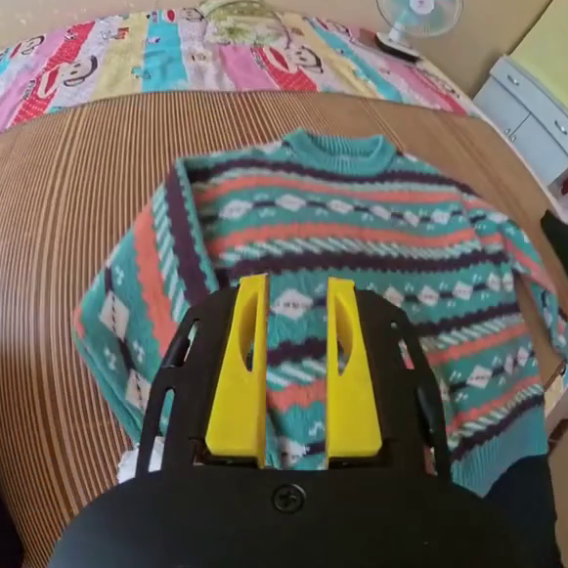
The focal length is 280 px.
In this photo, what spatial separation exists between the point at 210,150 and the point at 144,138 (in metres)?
0.15

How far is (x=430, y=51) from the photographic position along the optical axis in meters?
1.33

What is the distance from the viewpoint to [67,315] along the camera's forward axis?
0.32 metres

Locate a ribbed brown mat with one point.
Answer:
(23, 245)

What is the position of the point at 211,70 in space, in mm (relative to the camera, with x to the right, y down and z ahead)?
(-225, -631, 661)

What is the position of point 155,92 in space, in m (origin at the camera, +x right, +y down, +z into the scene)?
(-0.333, -0.484, 0.560)

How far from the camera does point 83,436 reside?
257 millimetres

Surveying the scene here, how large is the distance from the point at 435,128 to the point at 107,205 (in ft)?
3.14

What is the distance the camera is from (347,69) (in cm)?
83.0

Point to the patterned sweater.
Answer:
(336, 265)

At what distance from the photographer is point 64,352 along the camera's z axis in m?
0.29

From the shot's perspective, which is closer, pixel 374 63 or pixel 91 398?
pixel 91 398

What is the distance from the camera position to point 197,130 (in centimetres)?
52.3

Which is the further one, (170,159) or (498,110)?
(498,110)

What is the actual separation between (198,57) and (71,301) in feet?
2.76

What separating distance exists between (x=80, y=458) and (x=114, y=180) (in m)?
0.44

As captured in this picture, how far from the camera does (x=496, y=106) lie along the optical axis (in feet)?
5.10

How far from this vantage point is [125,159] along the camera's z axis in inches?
17.76

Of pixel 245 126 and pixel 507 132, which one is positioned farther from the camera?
pixel 507 132
